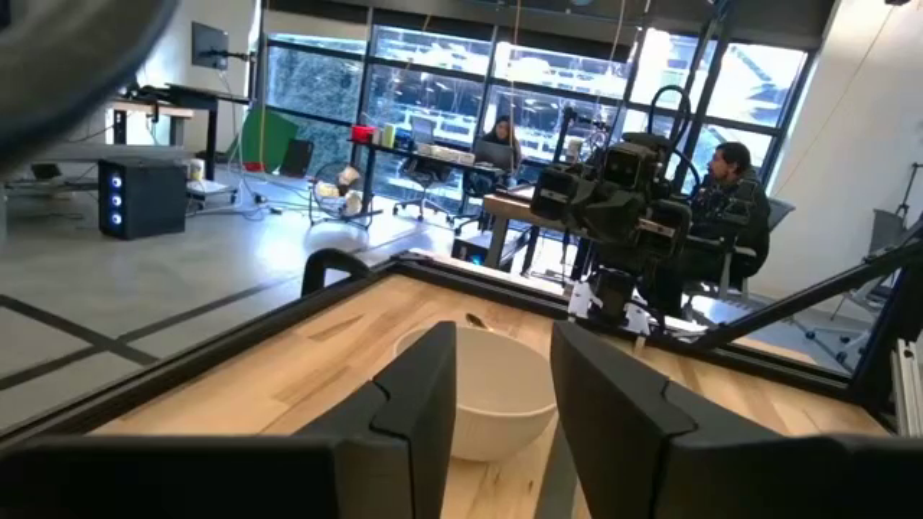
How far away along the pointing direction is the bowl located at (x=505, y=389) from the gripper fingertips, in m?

0.292

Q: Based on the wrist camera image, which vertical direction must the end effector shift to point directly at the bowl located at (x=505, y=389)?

down

